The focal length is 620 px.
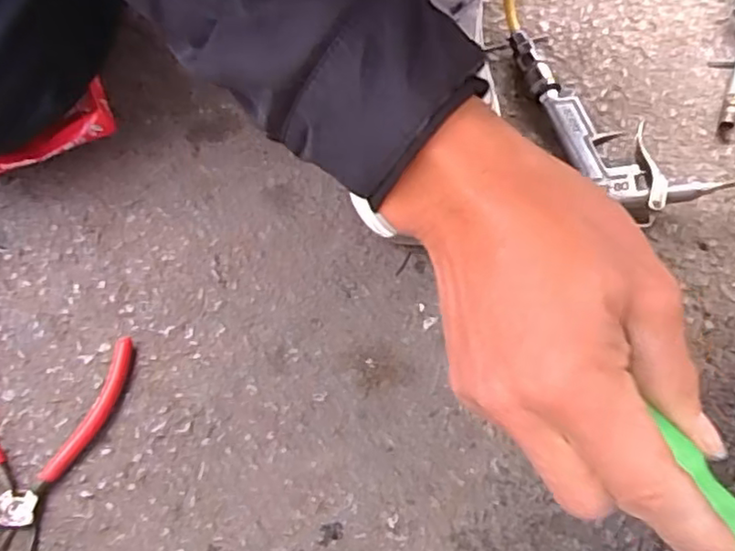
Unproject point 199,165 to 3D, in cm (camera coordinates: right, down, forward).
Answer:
(-13.3, -8.6, 48.9)

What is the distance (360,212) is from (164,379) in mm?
184

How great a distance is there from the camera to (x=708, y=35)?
1.838ft

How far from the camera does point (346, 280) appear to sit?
0.452 m

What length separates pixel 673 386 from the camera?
220 millimetres

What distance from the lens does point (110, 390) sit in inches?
15.78

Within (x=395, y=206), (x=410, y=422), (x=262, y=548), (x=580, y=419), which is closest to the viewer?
(x=580, y=419)

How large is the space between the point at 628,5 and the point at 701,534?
0.505 m

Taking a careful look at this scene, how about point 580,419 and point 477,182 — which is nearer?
point 580,419

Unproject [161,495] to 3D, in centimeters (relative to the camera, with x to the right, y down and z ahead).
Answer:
(-13.2, 14.0, 38.1)

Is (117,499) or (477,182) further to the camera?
(117,499)

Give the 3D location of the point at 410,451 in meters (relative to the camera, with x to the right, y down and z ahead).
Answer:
(0.028, 0.115, 0.400)

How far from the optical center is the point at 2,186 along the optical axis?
0.473 m

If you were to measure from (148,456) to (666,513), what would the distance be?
31.0cm

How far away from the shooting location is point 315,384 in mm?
418

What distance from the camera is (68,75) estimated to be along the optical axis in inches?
16.56

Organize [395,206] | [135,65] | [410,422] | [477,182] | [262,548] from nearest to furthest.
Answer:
[477,182], [395,206], [262,548], [410,422], [135,65]

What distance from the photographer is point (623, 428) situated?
198mm

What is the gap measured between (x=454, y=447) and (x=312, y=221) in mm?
195

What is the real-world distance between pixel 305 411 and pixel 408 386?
7.2 centimetres

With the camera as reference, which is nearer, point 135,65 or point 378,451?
point 378,451

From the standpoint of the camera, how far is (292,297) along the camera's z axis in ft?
1.461

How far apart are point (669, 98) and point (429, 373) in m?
0.315
